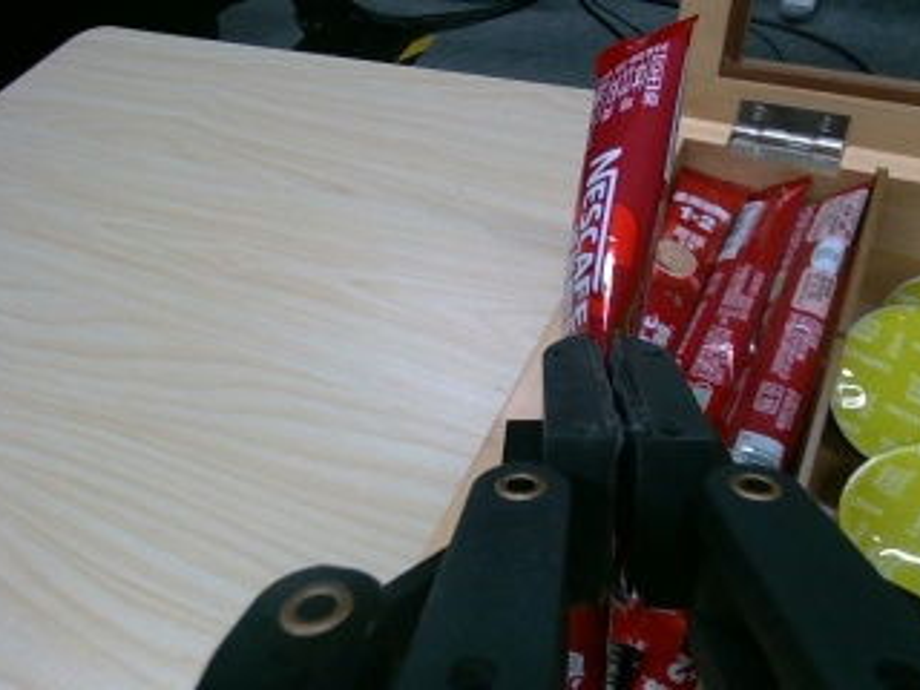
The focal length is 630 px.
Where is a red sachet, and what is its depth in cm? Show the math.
Position in the image: (717, 346)
Endpoints: (711, 279), (767, 303)
Span in the image = sqrt((767 - 711)^2 + (303 - 279)^2) = 61 px
Real span: about 1.9 cm
Distance = focal length * real span / span in the image = 630 * 1.9 / 61 = 19.6 cm
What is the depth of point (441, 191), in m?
0.341
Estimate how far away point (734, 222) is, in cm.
22.2
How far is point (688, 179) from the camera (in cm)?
22.8
